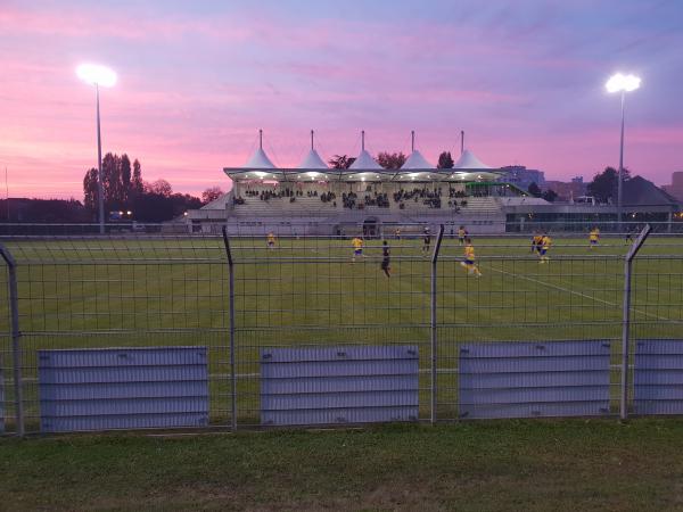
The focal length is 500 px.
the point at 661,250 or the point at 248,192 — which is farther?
the point at 248,192

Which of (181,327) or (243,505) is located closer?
(243,505)

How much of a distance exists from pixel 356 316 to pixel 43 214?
5130 cm

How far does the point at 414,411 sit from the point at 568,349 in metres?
1.98

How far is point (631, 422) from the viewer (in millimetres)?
5793

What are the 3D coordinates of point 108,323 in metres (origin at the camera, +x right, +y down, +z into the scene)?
(-5.19, 1.51, 11.06)

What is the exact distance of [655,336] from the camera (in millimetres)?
9680

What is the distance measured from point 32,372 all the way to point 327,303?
740 cm

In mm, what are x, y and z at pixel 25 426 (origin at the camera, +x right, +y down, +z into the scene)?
(-3703, 1995, 5816)

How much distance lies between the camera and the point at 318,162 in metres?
64.4

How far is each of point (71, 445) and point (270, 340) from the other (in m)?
4.51

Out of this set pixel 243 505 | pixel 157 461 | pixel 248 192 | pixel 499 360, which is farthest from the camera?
pixel 248 192

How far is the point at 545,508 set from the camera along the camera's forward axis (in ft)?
13.3

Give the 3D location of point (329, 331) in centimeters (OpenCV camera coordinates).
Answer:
(-24, 155, 1016)

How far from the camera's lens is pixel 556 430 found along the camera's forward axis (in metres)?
5.57

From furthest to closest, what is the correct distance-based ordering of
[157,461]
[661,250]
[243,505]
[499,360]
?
[661,250]
[499,360]
[157,461]
[243,505]

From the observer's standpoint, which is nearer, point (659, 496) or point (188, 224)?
point (659, 496)

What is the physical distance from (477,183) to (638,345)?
6633cm

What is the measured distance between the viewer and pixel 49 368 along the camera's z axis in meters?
5.51

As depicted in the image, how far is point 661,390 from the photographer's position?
5.98m

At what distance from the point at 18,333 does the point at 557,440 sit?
5915 mm

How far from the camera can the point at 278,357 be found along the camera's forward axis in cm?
567

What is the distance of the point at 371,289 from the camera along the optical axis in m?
16.1
